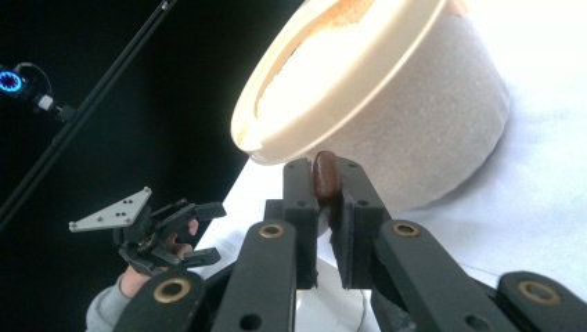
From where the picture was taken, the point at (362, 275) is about 0.08 m away.
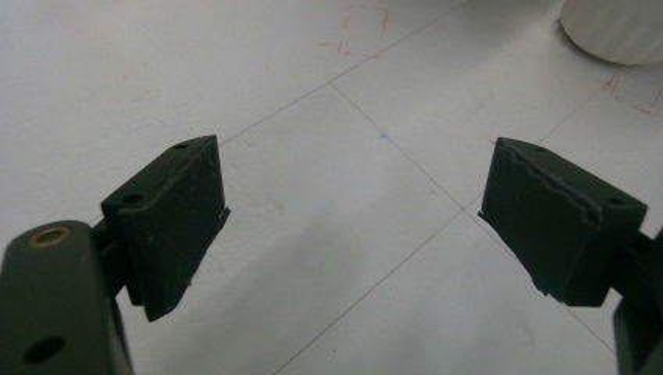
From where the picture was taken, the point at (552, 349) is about 0.12 m away.
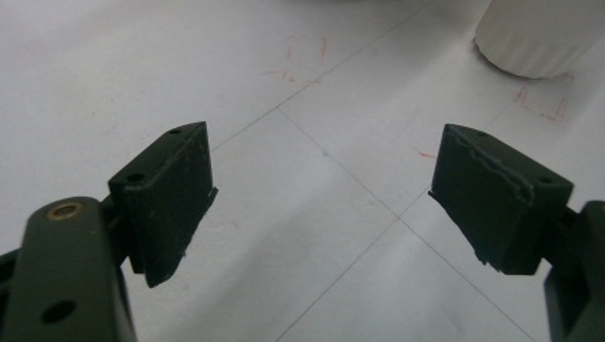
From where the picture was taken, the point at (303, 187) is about 0.16 m away.
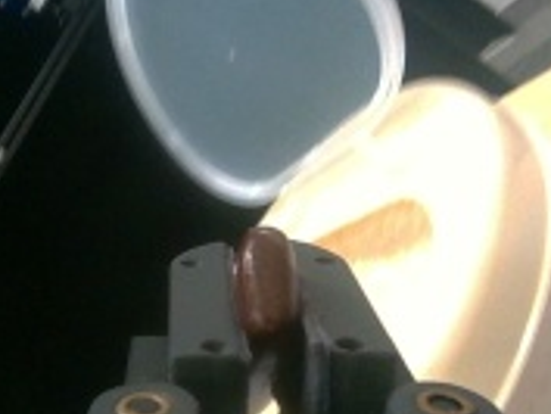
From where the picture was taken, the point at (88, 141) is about 1.39 m away.
